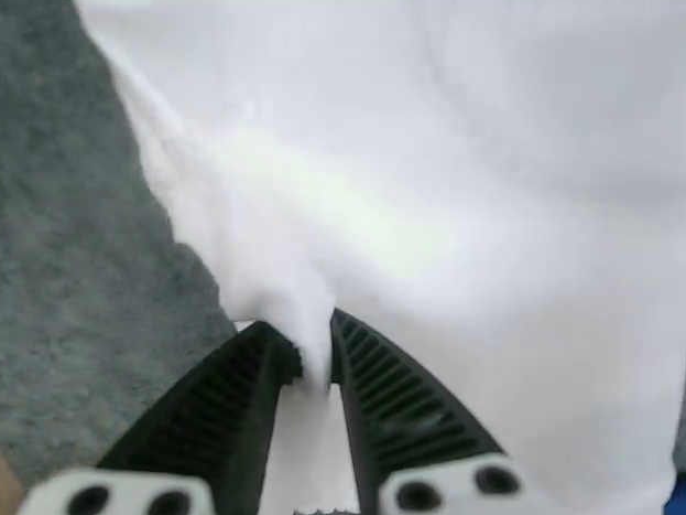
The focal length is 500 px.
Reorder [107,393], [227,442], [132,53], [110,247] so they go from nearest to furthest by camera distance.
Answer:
[227,442], [132,53], [110,247], [107,393]

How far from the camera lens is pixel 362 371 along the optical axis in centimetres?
10.7

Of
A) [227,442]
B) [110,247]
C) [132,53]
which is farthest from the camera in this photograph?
[110,247]

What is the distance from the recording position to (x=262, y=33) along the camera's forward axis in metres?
0.126

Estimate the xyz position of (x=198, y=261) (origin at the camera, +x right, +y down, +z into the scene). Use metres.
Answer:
(-0.044, 0.001, 0.151)

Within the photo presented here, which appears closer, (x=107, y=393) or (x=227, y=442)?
(x=227, y=442)

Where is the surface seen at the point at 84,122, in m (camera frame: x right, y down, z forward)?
(-0.069, -0.036, 0.134)

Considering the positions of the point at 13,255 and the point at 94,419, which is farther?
the point at 94,419

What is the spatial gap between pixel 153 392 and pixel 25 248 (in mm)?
63

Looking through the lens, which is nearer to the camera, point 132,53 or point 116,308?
point 132,53

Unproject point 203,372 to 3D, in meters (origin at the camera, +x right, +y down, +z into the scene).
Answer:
(-0.029, 0.024, 0.103)

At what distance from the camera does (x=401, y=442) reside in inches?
3.40

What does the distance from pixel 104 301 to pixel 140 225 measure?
3.1cm

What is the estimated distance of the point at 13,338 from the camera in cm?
16.5

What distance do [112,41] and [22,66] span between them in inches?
1.00

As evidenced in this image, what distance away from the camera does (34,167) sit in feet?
0.459

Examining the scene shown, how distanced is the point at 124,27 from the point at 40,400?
0.132 meters

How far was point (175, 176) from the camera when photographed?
141 mm

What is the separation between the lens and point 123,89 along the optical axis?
0.425 feet

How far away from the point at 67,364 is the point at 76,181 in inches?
2.65

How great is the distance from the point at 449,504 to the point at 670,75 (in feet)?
0.379

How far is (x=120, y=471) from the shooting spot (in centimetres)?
7.7

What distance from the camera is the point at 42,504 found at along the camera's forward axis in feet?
0.231
